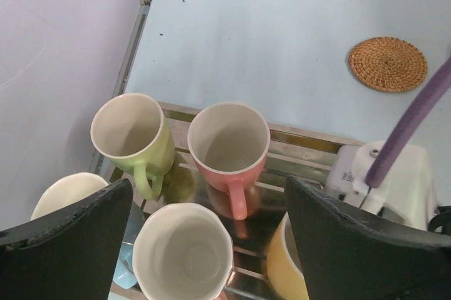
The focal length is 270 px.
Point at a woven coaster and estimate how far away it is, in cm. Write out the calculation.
Location: (388, 60)
Endpoints: (350, 64), (426, 64)
Size in pixels = 426 − 350 = 76 px
Physical size ≈ 10.9 cm
Depth = focal length × physical size / size in pixels = 270 × 10.9 / 76 = 38.7 cm
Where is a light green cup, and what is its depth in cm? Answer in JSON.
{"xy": [131, 135], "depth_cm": 35.2}
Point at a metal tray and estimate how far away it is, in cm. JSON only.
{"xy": [302, 149], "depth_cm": 36.2}
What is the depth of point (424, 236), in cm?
6.8
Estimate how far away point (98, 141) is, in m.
0.291
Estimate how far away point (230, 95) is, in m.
0.416
